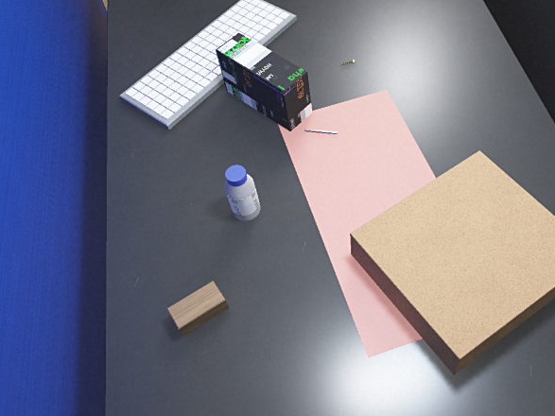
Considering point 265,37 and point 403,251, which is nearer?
point 403,251

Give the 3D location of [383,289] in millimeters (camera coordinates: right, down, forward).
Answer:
(150, 116, 823)

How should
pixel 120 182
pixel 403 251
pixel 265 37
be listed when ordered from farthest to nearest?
pixel 265 37, pixel 120 182, pixel 403 251

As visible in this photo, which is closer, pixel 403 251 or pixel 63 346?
pixel 403 251

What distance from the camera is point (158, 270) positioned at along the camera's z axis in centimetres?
90.1

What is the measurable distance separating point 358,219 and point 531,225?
25.3 cm

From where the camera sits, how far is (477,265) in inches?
30.22

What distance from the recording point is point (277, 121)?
3.382ft

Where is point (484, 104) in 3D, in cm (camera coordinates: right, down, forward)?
(36.2, -18.1, 100.4)

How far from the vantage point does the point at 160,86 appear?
110.2 centimetres

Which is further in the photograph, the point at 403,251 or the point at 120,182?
the point at 120,182

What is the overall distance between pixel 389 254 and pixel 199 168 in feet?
1.231

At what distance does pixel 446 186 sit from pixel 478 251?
0.373 feet

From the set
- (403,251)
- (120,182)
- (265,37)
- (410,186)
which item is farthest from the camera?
(265,37)

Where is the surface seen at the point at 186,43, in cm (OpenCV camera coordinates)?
(-17.6, -32.0, 116.6)

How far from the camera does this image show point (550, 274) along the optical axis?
0.746 metres

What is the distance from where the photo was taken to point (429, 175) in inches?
36.77

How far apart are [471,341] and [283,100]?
48.3cm

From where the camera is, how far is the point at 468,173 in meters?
0.852

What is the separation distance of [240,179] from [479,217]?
34.6 centimetres

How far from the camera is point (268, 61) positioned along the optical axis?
3.233 ft

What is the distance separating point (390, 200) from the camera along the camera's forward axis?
36.08 inches

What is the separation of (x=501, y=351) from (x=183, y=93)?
694 millimetres
